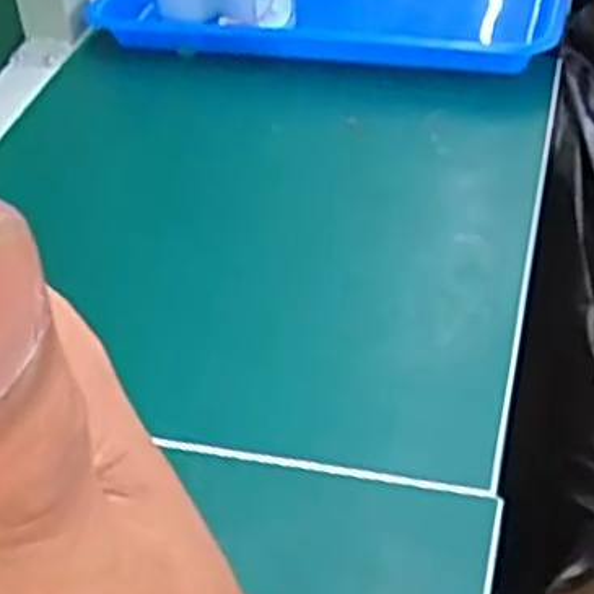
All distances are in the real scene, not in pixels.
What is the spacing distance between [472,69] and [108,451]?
632 mm

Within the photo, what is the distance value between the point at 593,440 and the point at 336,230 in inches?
11.95

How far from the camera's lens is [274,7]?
30.71 inches

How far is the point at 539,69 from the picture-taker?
29.34 inches

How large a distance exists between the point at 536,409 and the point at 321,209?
26.6cm

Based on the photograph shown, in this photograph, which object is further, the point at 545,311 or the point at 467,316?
the point at 545,311

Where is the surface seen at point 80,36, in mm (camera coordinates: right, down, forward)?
(-157, -189, 801)

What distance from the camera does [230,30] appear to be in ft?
2.502

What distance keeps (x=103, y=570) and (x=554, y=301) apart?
707 mm

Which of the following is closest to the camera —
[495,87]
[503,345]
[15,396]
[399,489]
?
[15,396]

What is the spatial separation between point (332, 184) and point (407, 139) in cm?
6.3

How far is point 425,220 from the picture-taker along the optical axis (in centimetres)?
62.4

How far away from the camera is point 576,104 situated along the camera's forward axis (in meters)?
0.764

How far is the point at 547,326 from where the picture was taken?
804 millimetres

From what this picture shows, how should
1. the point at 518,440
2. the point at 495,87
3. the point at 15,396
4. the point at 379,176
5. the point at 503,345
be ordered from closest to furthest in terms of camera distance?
1. the point at 15,396
2. the point at 503,345
3. the point at 379,176
4. the point at 495,87
5. the point at 518,440

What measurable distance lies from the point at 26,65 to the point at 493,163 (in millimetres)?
356

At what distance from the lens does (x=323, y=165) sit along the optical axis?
680 mm

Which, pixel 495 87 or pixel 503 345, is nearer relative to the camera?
pixel 503 345

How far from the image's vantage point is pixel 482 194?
64.2cm

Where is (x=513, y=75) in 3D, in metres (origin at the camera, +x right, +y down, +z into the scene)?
(0.144, -0.147, 0.742)

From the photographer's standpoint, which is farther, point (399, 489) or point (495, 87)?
point (495, 87)

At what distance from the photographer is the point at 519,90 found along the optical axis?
739mm

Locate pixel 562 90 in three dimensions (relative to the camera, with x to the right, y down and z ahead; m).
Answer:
(0.180, -0.140, 0.761)
